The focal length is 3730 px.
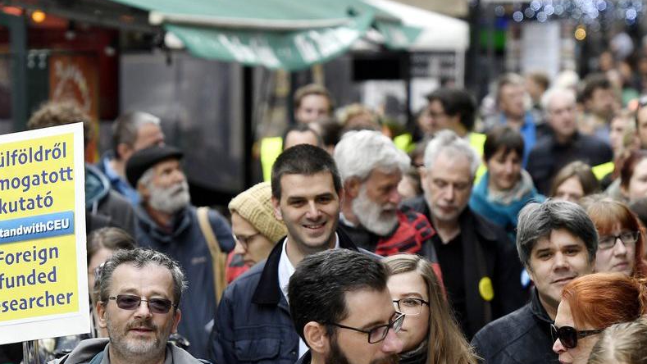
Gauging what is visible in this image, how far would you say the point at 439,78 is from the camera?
146ft

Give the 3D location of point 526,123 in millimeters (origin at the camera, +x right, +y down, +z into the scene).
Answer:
(1791, -516, 32867)

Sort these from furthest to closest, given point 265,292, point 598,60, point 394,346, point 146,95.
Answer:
point 598,60
point 146,95
point 265,292
point 394,346

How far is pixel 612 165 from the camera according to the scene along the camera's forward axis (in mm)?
25143

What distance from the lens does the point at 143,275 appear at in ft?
40.1

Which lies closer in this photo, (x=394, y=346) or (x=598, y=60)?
(x=394, y=346)

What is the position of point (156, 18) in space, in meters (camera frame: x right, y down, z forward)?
(-1.19, -1.17, 26.60)

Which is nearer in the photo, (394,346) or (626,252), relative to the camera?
(394,346)

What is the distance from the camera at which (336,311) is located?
35.5 feet

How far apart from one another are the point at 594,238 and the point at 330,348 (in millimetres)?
3576

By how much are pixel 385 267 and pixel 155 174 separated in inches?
334

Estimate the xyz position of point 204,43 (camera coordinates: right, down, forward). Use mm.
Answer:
(-873, -1014, 27385)

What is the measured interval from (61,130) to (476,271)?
5.14 metres

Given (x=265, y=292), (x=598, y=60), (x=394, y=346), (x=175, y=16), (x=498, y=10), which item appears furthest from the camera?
(x=598, y=60)

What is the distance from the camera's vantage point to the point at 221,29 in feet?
92.8

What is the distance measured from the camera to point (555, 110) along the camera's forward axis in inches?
1084

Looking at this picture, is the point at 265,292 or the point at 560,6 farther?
the point at 560,6

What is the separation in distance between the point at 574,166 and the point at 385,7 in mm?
22892

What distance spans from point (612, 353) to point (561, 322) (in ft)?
5.41

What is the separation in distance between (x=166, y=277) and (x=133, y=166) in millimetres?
7834

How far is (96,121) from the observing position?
2967 cm

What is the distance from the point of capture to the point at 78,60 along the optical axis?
94.7 ft

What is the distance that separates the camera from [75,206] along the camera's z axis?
13.3m
